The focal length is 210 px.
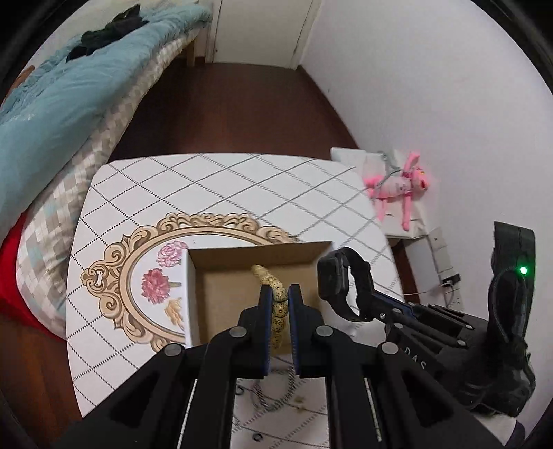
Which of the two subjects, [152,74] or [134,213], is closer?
[134,213]

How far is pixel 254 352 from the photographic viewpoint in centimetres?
6.9

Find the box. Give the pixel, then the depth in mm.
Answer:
[242, 276], 280 mm

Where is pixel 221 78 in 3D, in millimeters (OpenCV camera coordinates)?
(-464, -1266, 1327)

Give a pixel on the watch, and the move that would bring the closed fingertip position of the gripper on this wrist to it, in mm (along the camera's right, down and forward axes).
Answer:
[337,283], offset (47, 4, 30)

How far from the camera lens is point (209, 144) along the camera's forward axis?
3.166 feet

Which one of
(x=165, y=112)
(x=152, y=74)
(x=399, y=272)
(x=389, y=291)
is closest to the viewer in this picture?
(x=389, y=291)

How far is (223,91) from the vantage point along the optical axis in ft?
4.02

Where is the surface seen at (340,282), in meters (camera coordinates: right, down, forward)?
(0.048, 0.037, 0.158)

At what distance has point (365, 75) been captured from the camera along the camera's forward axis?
893mm

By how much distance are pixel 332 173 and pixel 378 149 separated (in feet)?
2.45

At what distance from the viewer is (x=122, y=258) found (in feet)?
0.81

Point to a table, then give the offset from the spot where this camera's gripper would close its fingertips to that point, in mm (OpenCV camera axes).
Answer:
(207, 186), offset (-116, -114, 201)

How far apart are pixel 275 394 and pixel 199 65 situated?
7.459ft

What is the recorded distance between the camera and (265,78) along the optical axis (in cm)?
145.8

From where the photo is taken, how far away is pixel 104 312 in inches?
8.05

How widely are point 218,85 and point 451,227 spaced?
1.69 m

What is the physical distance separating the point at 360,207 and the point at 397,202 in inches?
21.05

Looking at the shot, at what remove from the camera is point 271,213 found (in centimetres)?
33.6

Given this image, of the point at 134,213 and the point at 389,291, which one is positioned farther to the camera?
the point at 389,291
